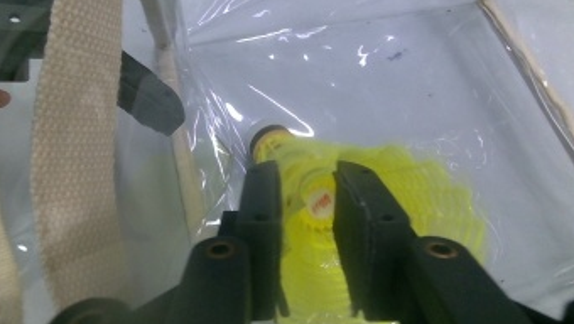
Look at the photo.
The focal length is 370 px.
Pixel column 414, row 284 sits 0.067 m from the camera.
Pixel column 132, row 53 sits 0.244 m from the camera.
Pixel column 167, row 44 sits 0.231 m from the camera.
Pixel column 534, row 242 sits 0.215 m from the camera.
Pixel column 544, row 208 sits 0.223 m from the camera.
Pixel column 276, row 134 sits 0.221 m from the camera.
